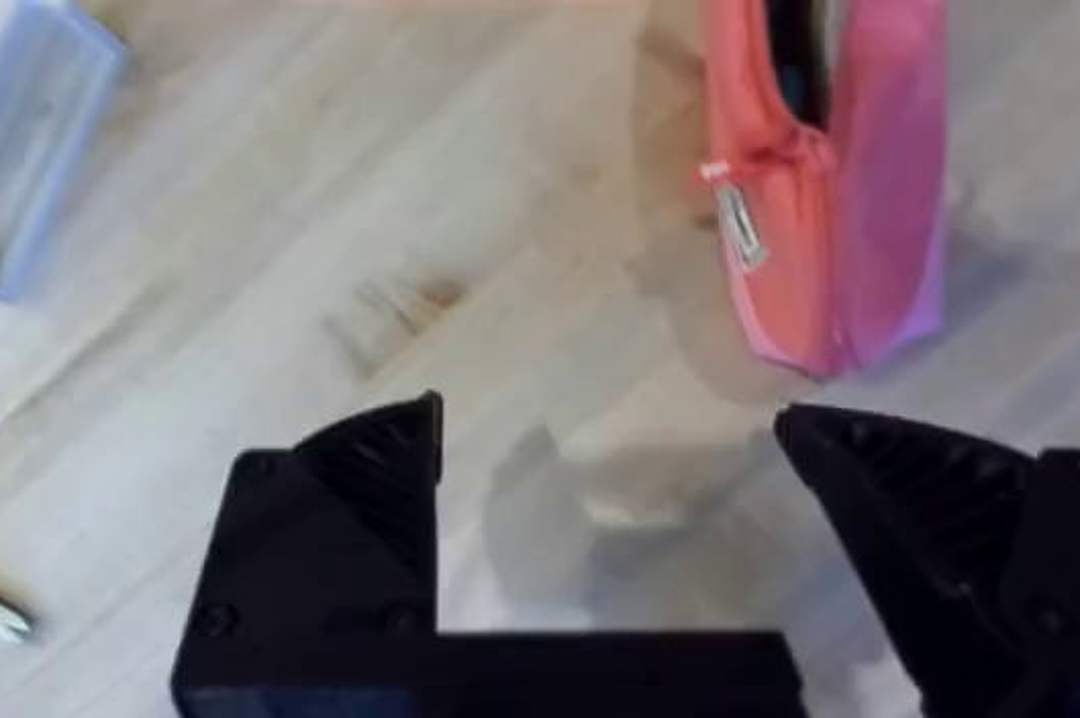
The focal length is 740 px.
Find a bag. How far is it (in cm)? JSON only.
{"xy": [827, 151], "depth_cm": 25.5}
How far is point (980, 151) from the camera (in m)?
0.33
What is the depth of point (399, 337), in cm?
39.5
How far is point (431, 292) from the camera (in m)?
0.39
